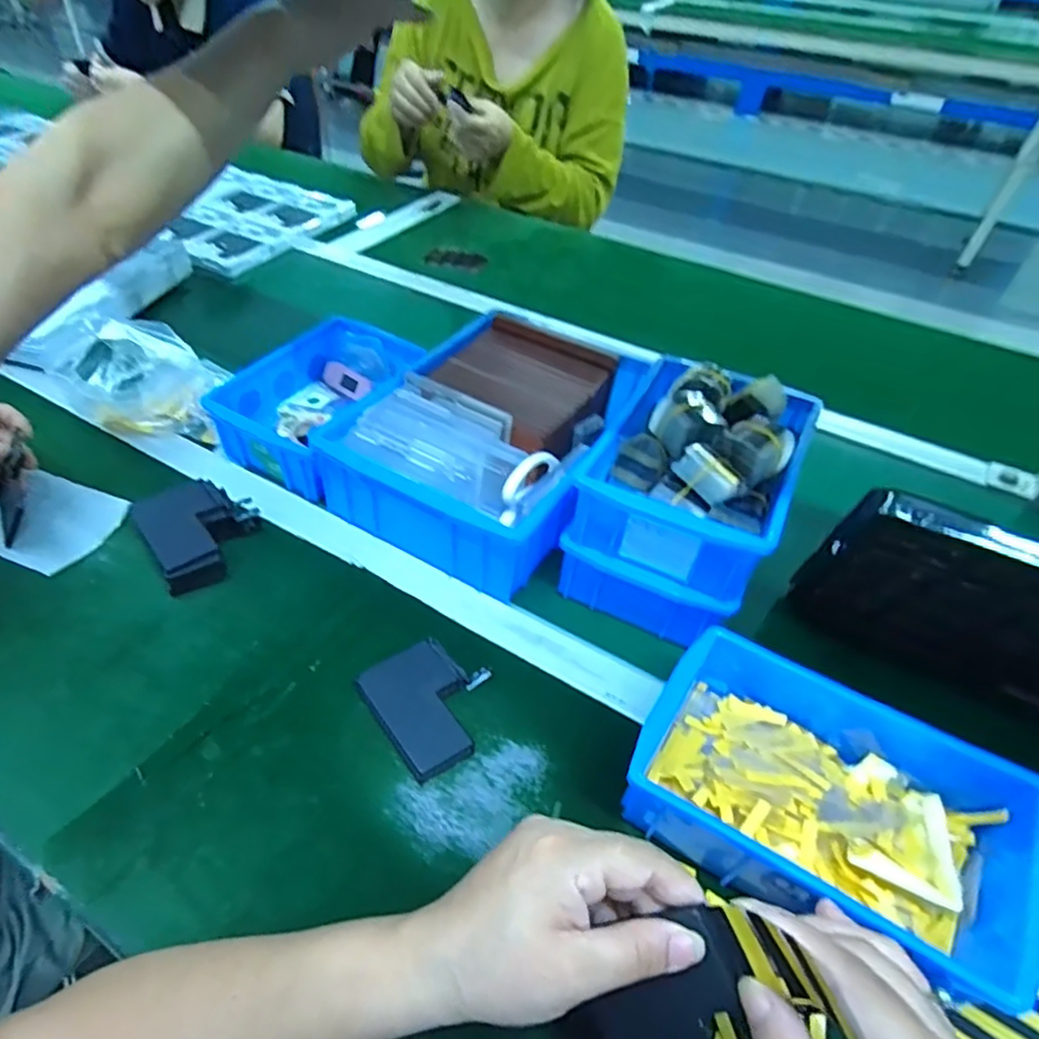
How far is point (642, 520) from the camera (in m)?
0.434
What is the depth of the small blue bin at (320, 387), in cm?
61.4
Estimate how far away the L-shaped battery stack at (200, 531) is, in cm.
51.8
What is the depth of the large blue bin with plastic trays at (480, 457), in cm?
58.2
